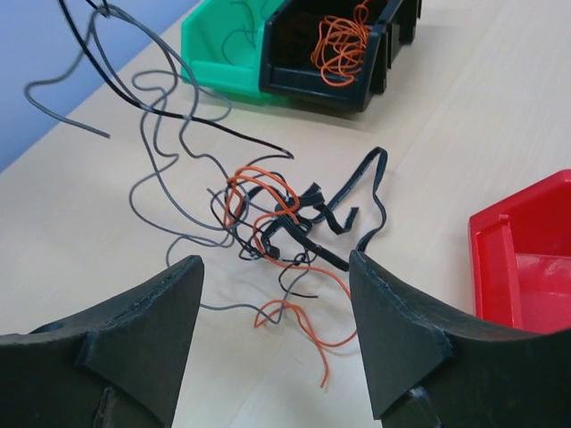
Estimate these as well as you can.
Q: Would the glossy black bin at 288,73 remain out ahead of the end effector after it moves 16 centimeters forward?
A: yes
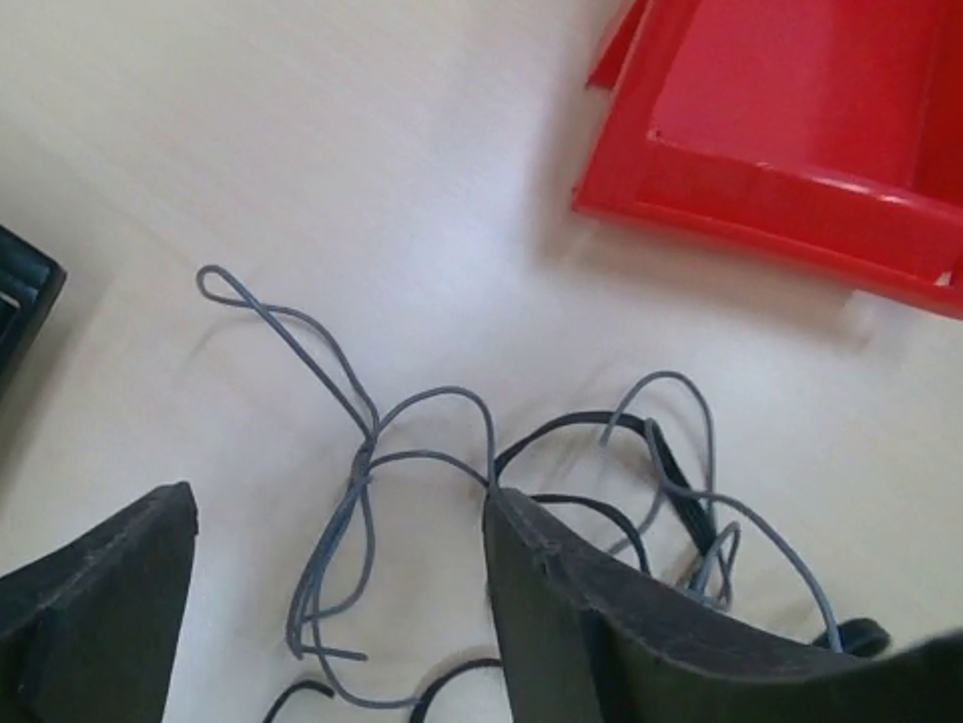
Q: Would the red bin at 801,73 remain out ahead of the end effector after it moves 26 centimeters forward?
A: no
